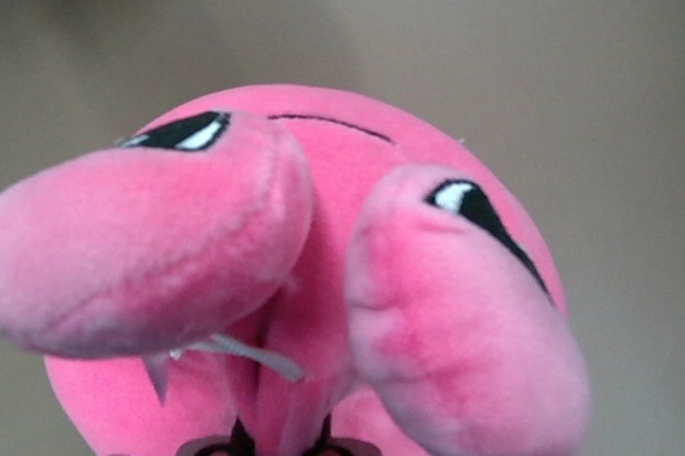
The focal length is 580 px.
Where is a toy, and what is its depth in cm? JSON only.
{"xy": [289, 257], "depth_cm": 12.8}
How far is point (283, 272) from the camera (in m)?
0.128
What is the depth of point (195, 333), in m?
0.115
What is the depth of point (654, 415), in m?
0.437
